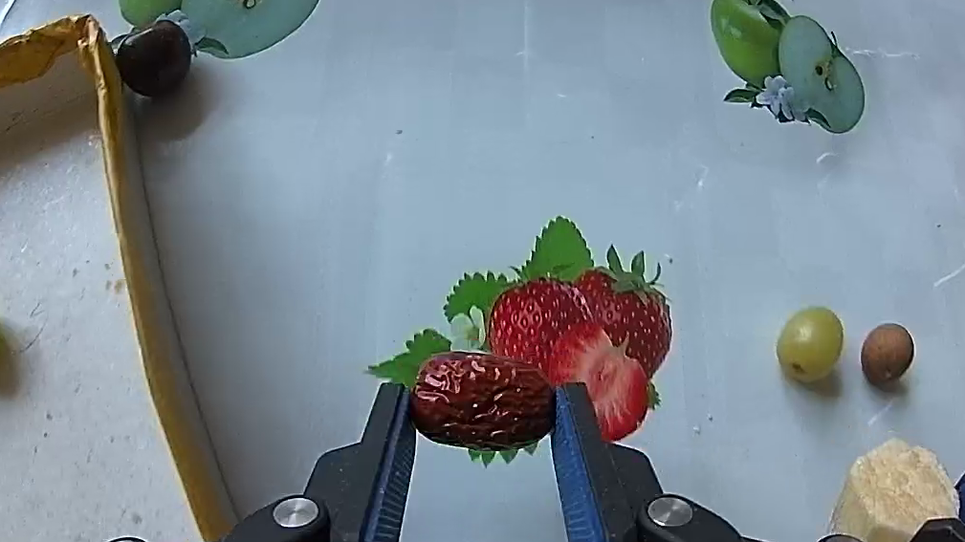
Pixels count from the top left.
Knock the brown fruit seen at (x=470, y=400) into the green grape seen at (x=809, y=344): which way does the green grape seen at (x=809, y=344) go on camera, right or left?

right

If this image were rotated a full 360 degrees, on which side of the brown fruit seen at (x=470, y=400) would the green grape seen at (x=809, y=344) be, right or left?

right

Assuming they are the same real size, which would fill more of this camera's frame, the brown fruit seen at (x=470, y=400) or the green grape seen at (x=809, y=344)?

the brown fruit

If a depth image from this camera shows near things brighter, would the brown fruit seen at (x=470, y=400) appear darker than the green grape seen at (x=809, y=344)?

no

